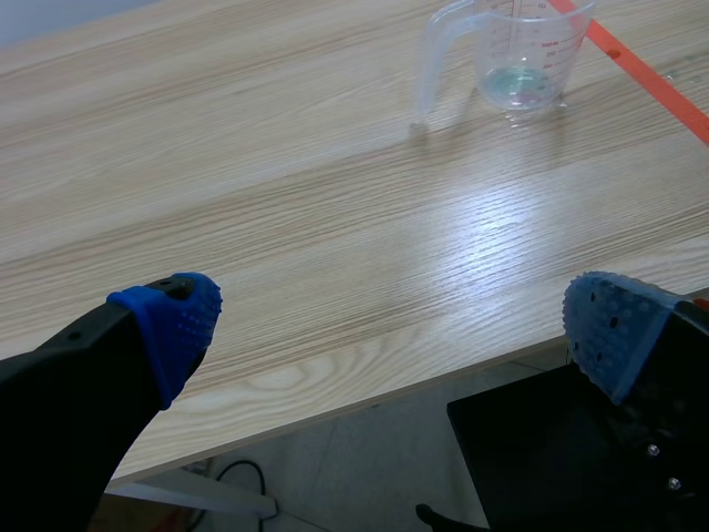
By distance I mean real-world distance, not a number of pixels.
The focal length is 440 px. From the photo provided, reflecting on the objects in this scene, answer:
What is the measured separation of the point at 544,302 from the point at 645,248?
7.9 cm

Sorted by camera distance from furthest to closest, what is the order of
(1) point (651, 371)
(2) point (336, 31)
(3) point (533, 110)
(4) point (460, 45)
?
(2) point (336, 31) → (4) point (460, 45) → (3) point (533, 110) → (1) point (651, 371)

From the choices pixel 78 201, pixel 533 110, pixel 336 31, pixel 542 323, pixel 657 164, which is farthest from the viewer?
pixel 336 31

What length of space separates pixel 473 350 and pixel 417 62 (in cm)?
29.9

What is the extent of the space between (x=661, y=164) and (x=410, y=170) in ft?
0.60

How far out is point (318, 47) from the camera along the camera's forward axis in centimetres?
46.8

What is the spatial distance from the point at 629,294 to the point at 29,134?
572mm

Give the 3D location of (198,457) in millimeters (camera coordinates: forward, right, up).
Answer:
(262, -96, -111)

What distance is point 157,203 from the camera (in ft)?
1.24

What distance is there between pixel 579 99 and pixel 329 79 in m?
0.23

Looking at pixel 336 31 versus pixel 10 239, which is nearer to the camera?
pixel 10 239

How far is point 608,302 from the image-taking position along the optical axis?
89mm

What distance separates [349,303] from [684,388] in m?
0.23

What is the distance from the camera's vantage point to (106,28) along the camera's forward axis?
55.9 centimetres

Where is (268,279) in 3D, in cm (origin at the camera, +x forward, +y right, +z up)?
(31.7, -6.5, -0.4)

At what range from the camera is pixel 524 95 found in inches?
13.79

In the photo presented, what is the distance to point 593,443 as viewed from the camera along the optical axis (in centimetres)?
43.1

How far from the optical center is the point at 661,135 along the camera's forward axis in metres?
0.33

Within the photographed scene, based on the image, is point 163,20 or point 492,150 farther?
point 163,20

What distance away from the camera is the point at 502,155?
13.56 inches

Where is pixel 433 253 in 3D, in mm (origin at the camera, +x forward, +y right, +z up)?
(307, 53, 15)

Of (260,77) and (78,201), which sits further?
(260,77)

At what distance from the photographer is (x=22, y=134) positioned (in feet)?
1.51
